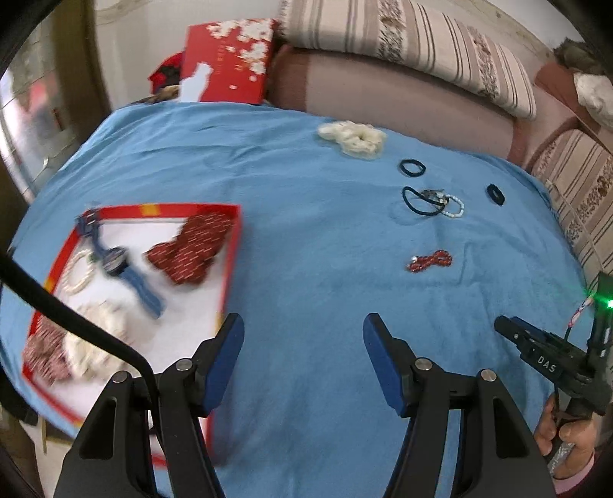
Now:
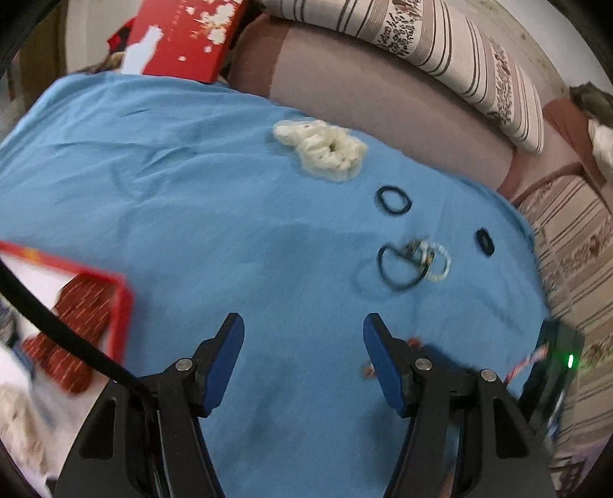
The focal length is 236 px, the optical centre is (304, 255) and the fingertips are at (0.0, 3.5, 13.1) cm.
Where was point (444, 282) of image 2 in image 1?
[461, 218]
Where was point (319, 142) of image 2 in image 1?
[351, 134]
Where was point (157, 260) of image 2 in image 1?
[255, 206]
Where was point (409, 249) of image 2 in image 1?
[427, 193]
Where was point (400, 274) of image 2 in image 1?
[423, 207]
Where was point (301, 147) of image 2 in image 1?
[339, 139]
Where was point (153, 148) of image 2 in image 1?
[234, 147]
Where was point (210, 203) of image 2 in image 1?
[285, 175]
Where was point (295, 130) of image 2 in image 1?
[332, 128]
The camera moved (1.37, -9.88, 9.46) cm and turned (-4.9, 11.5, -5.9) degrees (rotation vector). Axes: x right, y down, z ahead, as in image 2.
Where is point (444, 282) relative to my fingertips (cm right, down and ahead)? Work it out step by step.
In image 1: (461, 218)
Lens distortion: too large to triangulate
Depth by eye ≈ 26.1 cm
Right of the camera ≈ 17.9 cm
Down from the camera ≈ 3.4 cm
From the fingertips = (right, down, depth) − fingertips = (17.9, 3.4, 26.1) − (0.0, 3.5, 13.1) = (17.9, -0.1, 13.0) cm
Between the fingers? no
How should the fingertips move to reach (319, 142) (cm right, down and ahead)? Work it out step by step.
In image 1: (351, 134)
Lens distortion: too large to triangulate
Depth by eye ≈ 26.1 cm
Right of the camera ≈ 1.8 cm
Down from the camera ≈ -13.7 cm
From the fingertips = (right, down, depth) − fingertips = (1.8, -13.7, 26.1) − (0.0, 3.5, 13.1) = (1.8, -17.2, 13.0) cm
Between the fingers? no
